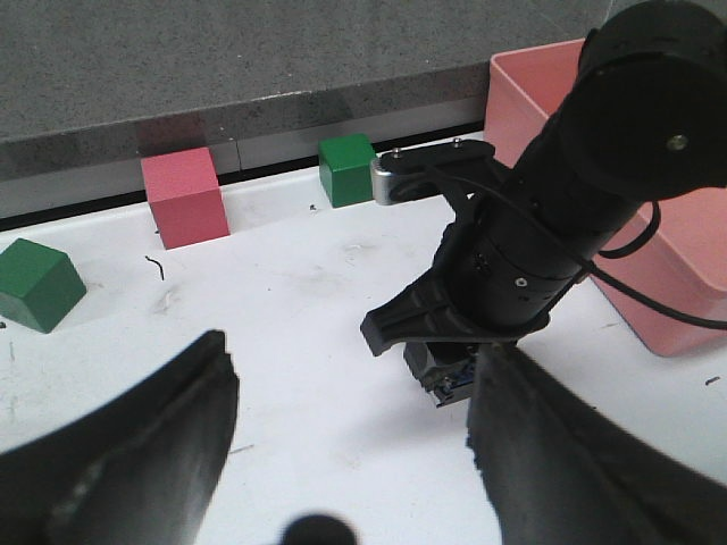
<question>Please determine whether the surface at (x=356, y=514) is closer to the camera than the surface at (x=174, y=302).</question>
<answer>Yes</answer>
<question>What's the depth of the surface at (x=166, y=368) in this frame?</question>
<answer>8.8cm</answer>
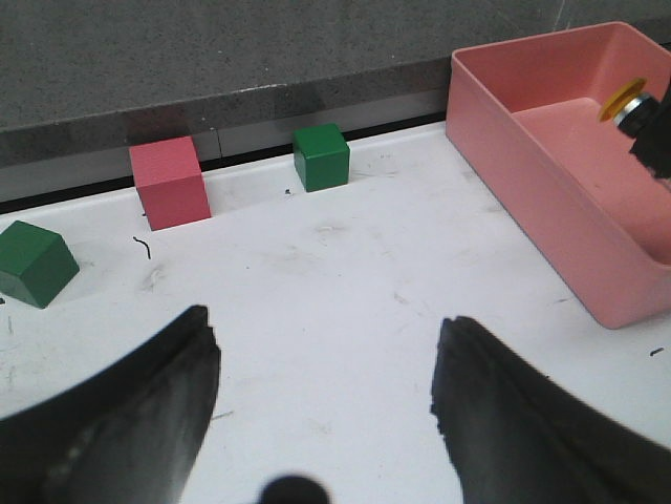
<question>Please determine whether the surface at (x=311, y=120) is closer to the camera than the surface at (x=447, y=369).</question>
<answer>No</answer>
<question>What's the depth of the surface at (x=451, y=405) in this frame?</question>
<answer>10.6cm</answer>
